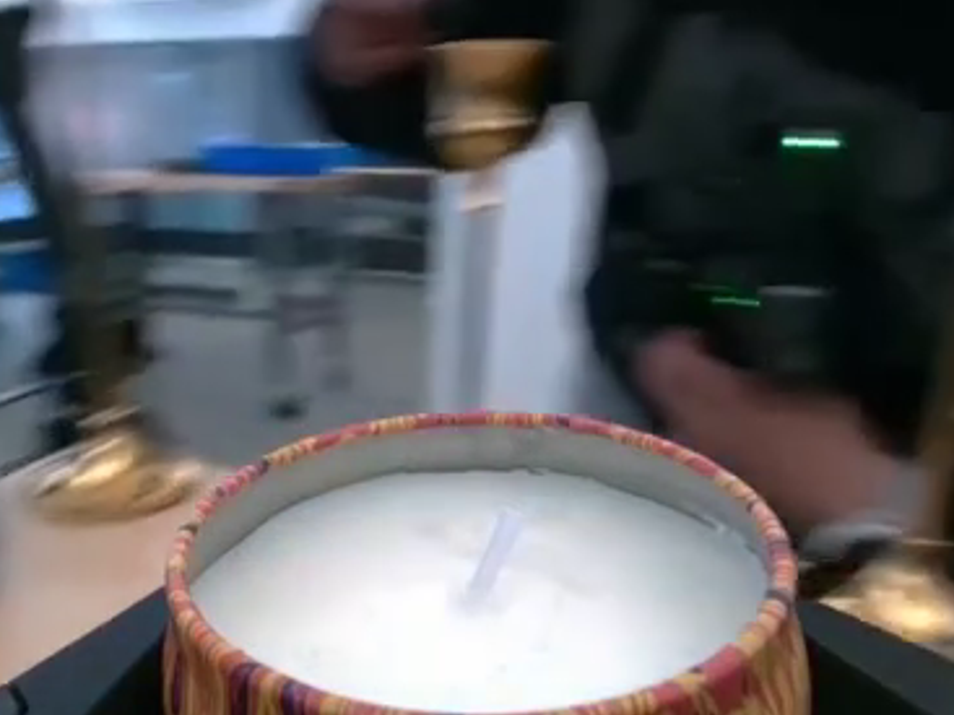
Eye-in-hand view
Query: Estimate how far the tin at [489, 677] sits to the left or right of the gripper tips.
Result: 0.1 centimeters right.
